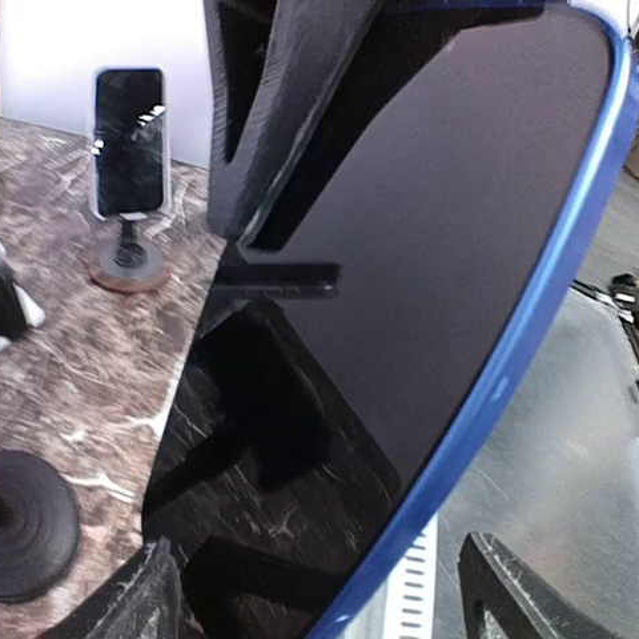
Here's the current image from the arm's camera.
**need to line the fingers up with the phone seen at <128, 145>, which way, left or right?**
left

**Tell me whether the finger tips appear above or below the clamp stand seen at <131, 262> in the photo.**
below

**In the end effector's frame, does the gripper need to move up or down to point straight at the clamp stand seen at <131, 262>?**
down

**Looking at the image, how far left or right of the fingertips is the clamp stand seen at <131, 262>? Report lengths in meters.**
left 0.191

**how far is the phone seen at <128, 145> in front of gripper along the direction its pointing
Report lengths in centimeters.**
35.2

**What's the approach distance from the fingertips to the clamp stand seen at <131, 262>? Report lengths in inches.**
14.5

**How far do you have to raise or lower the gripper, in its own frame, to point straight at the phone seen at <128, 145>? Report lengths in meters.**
up 0.082

